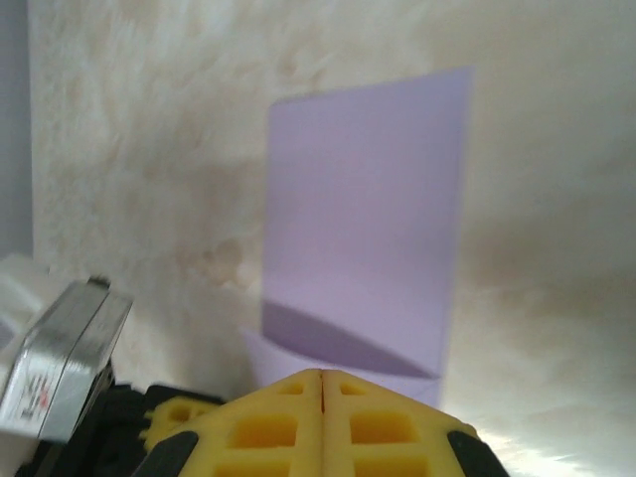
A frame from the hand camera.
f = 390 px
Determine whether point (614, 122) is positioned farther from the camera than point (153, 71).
Nope
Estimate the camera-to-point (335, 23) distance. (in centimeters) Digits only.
15.9
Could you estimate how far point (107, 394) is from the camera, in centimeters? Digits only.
18.0
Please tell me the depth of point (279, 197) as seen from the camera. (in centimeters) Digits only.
18.7
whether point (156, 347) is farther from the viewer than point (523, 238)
Yep
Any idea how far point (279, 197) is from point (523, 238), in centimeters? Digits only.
10.9
